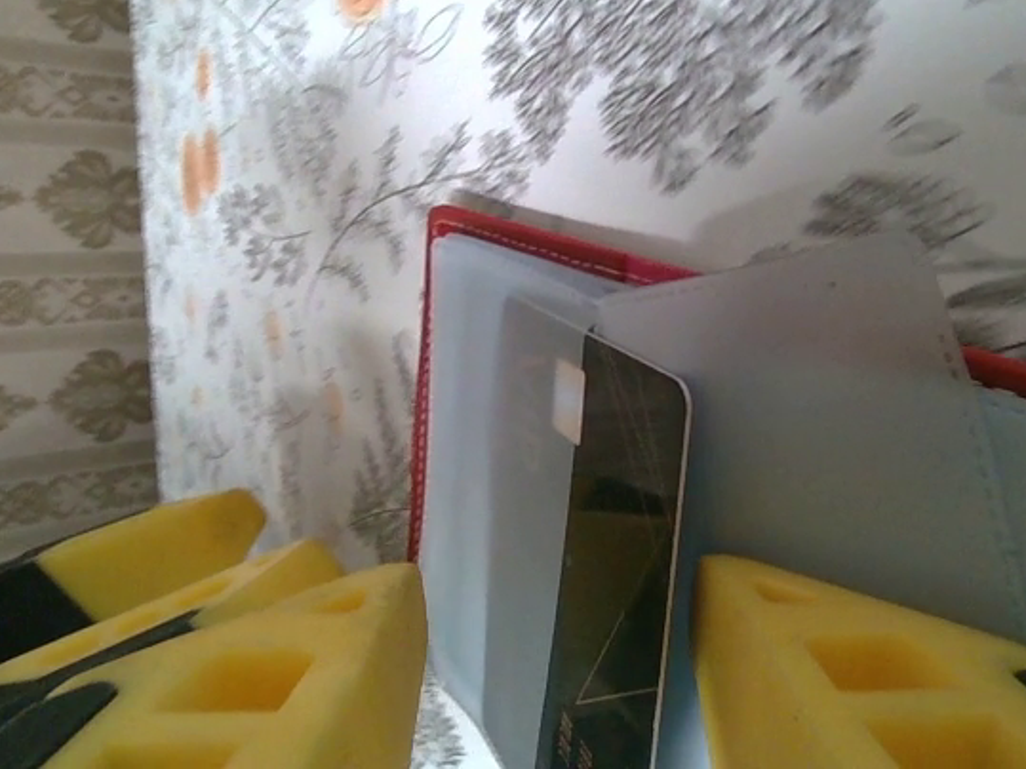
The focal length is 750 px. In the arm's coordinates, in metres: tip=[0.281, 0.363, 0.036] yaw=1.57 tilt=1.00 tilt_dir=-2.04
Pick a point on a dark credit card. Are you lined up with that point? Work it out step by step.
Dark credit card: at (621, 560)
Going straight down, the gripper lands at: (631, 572)
Offset right in the image ~ -0.002 m
Offset up in the image ~ 0.000 m
Image right, in the arm's axes = (cos(yaw), sin(yaw)) = (cos(1.57), sin(1.57)) = (0.001, 1.000)
Image up, in the arm's axes = (-sin(yaw), cos(yaw)) = (-1.000, 0.001)
Move = offset right * image right + offset up * image up = -0.002 * (0.001, 1.000) + 0.000 * (-1.000, 0.001) = (0.000, -0.002) m
Goal = tip + move = (0.281, 0.363) + (0.000, -0.002) = (0.281, 0.361) m
Length of the move = sqrt(0.000**2 + (-0.002)**2) = 0.002 m
Lined up (within 0.02 m)? 0.002 < 0.02, so yes
